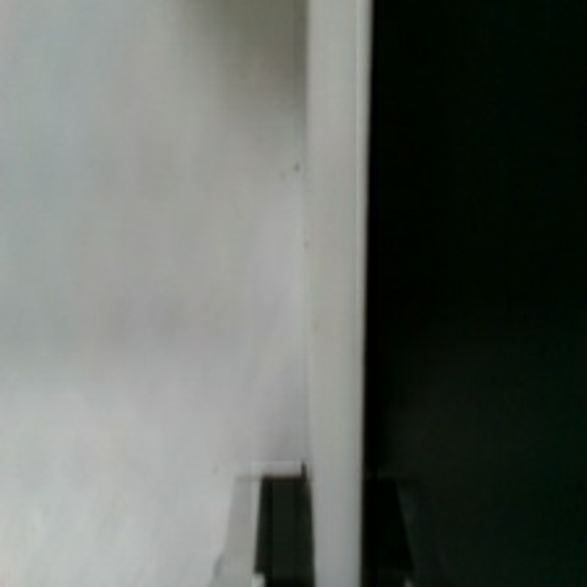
[request] Farther one, pixel (520, 250) or pixel (294, 431)?
[reply] Pixel (294, 431)
[request] Is pixel (538, 486) less than 5 centimetres from the camera? (Y/N)
[reply] N
[request] what depth is pixel (543, 449) at
Round it. Say it as you would aloud.
[reply] Nine centimetres
[request] does pixel (415, 344) exceed 4 centimetres in distance from the camera
(Y/N)
[reply] Y
[request] What's the camera's distance to pixel (512, 344)? Round it. Say it as you would aloud.
[reply] Nine centimetres
[request] Please report the distance between the lens and pixel (572, 174). Round it. Say it as you would aloud.
[reply] Eight centimetres
